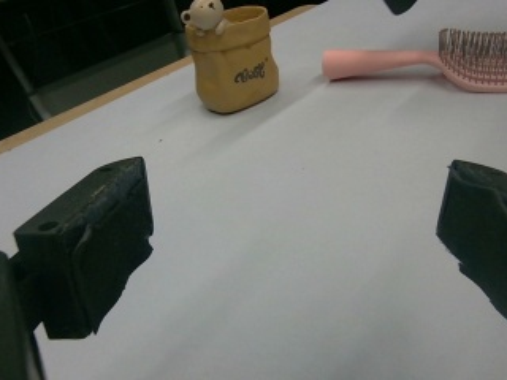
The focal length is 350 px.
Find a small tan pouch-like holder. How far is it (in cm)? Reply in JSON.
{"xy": [236, 67], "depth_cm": 30.8}
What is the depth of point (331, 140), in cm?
27.3
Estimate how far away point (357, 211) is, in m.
0.209
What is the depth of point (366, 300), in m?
0.163
